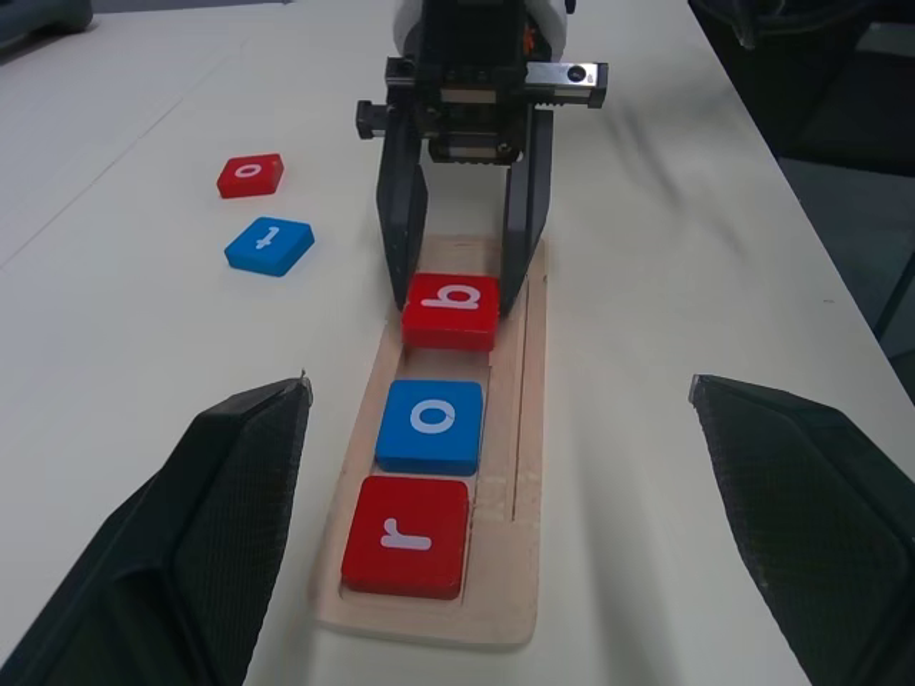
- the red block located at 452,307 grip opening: 3.4 cm
